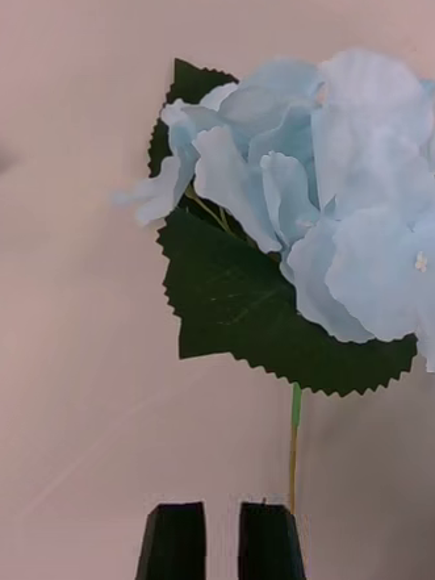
Is the spot at pixel [82, 479] less than 6.1 in away from where the picture was taken? No
the camera and the spot at pixel [96, 65] more than 7 in apart? Yes
Say how far the spot at pixel [96, 65] is from the spot at pixel [136, 496]. No need to be exact. Reply in plain English. The distance separating the spot at pixel [96, 65] and the spot at pixel [136, 496] is roughly 8 in.
Please report the distance between the lens and the spot at pixel [150, 305]. No need to be exact. Reply in plain English. The camera sees the spot at pixel [150, 305] at a depth of 10 in.
